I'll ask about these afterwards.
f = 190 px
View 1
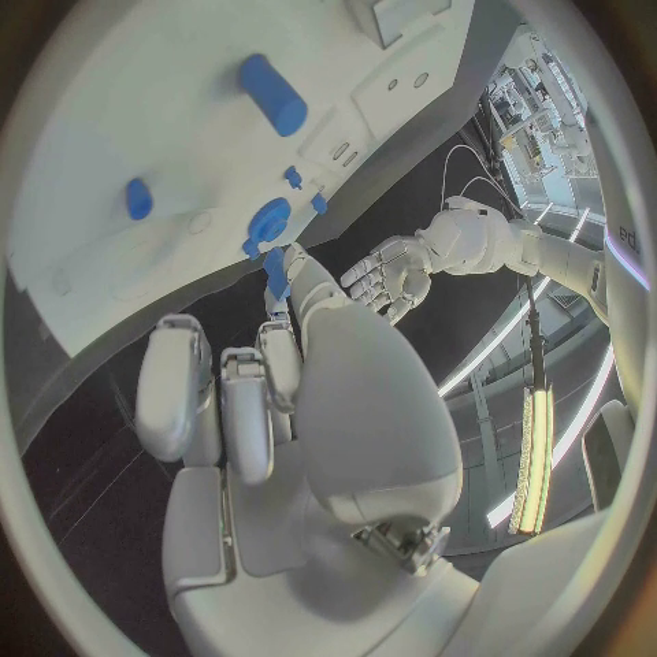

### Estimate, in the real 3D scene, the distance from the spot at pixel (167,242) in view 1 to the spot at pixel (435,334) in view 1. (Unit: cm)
124.2 centimetres

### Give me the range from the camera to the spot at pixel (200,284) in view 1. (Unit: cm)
21.9 centimetres

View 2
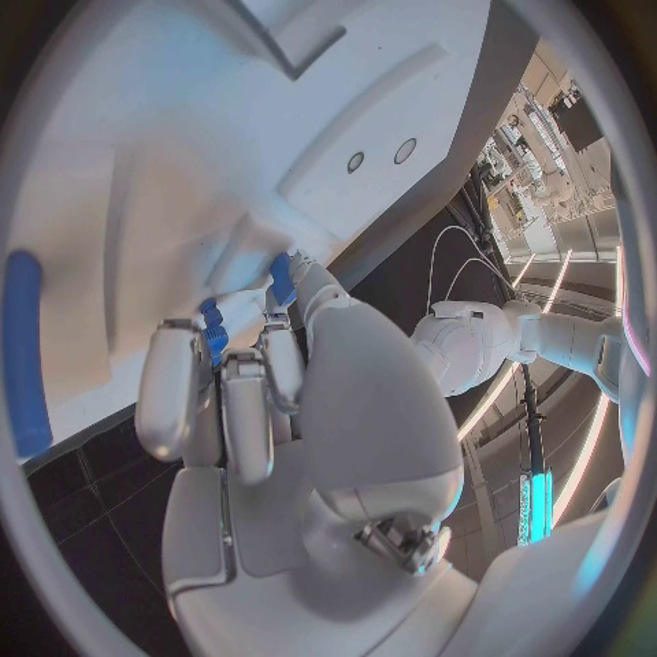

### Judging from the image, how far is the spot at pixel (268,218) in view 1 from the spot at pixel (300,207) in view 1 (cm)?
8.8 centimetres

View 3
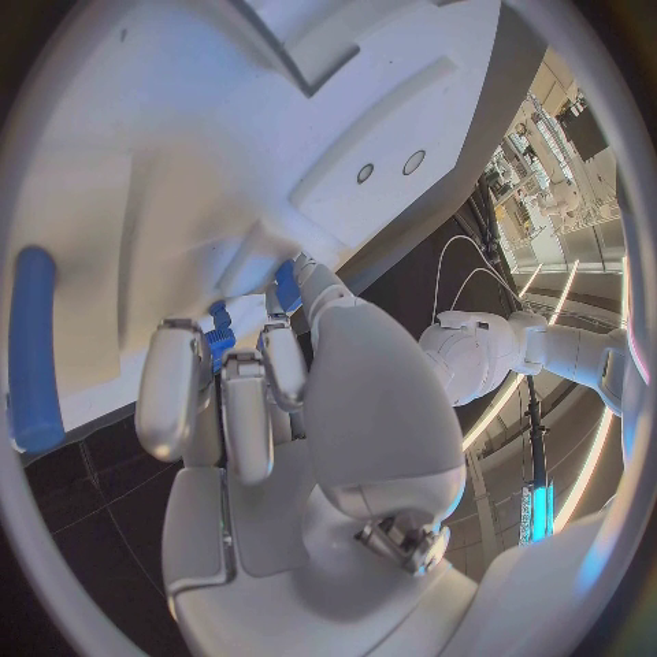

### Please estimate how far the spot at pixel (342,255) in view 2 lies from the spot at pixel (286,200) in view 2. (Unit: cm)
16.9 centimetres

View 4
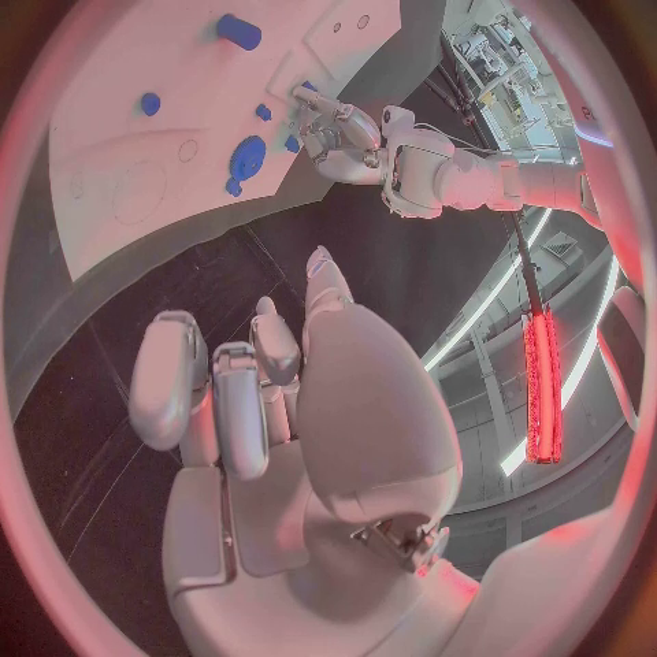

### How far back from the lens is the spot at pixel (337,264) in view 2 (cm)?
26.8 centimetres

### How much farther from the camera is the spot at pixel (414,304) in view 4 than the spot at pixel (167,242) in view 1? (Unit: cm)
97.0 centimetres

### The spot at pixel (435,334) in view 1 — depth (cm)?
102.6 centimetres

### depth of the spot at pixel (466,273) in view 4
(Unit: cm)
98.3 centimetres

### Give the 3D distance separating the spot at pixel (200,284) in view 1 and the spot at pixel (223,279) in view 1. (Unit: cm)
6.0 centimetres

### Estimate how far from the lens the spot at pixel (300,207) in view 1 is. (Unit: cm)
26.4 centimetres

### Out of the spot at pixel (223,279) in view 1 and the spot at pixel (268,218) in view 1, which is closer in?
the spot at pixel (268,218) in view 1

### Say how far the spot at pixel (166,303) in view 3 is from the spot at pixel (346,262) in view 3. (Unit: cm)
21.0 centimetres

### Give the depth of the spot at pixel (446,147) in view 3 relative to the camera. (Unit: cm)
10.8 centimetres

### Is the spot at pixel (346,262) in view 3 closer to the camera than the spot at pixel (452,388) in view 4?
yes

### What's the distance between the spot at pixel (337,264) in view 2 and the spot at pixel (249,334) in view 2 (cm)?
15.7 centimetres

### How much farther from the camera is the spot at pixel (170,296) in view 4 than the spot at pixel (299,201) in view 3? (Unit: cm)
52.2 centimetres

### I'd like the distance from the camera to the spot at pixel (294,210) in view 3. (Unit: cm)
10.0 centimetres

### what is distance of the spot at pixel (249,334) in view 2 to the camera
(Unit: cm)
26.9 centimetres

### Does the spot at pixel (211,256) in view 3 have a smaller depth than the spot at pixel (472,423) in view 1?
yes

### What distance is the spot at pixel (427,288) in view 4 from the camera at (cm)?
104.0 centimetres

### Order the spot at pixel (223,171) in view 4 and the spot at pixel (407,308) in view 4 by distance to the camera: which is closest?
the spot at pixel (223,171) in view 4

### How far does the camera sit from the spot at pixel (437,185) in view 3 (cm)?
19.2 centimetres

